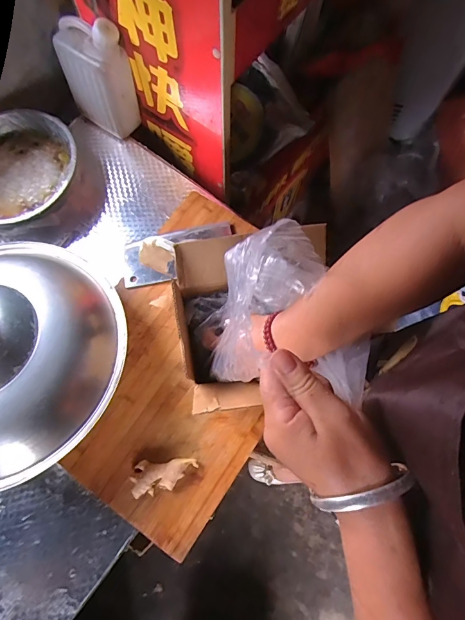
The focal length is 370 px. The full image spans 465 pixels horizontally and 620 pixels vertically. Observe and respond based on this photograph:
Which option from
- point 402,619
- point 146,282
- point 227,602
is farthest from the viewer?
point 227,602

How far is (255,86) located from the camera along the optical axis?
71.8 centimetres

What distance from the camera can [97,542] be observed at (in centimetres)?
52.1

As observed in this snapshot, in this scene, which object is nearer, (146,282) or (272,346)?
(272,346)

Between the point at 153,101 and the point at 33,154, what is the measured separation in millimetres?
232

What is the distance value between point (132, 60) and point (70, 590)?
31.03 inches

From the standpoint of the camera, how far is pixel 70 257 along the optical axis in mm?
564

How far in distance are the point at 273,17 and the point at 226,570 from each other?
1370mm

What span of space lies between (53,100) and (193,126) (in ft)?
1.126

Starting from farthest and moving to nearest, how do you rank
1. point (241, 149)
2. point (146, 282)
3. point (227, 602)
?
point (227, 602)
point (241, 149)
point (146, 282)

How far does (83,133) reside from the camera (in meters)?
0.704

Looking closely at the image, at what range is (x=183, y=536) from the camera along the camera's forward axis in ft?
1.667

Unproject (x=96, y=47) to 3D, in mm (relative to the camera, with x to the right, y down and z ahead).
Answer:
(-201, -389, 547)

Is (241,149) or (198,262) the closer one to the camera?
(198,262)

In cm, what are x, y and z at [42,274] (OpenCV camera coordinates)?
(-26.2, -4.9, 51.1)

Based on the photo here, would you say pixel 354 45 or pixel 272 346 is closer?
pixel 272 346

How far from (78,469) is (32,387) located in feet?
0.593

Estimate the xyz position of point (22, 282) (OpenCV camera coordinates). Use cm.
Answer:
(-28.2, -3.8, 49.8)

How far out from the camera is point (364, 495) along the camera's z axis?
0.219 meters

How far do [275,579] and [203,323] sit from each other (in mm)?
1048

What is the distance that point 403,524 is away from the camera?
0.720 ft

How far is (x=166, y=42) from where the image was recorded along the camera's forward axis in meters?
0.510

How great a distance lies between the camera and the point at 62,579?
0.511 metres
